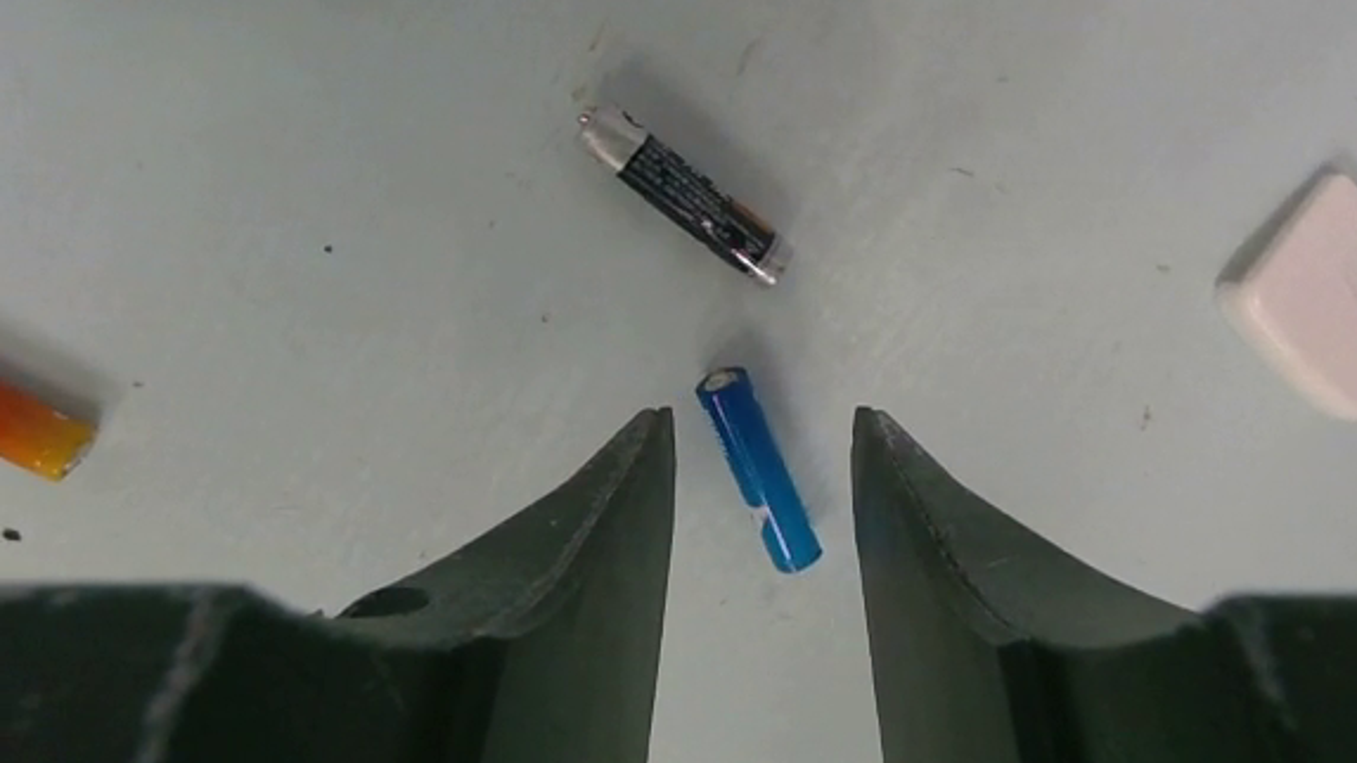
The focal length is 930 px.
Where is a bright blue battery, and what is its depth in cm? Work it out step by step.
Position in the image: (728, 396)
Opposite edges: (716, 370), (804, 567)
Apparent span = √((804 - 716)² + (567 - 370)²) = 216 px
Actual span ≈ 4.3 cm
Distance from the camera = focal length · actual span / apparent span = 930 · 4.3 / 216 = 18.5 cm
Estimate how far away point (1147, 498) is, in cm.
20.3
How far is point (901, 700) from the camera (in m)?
0.09
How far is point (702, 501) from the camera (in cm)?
18.4
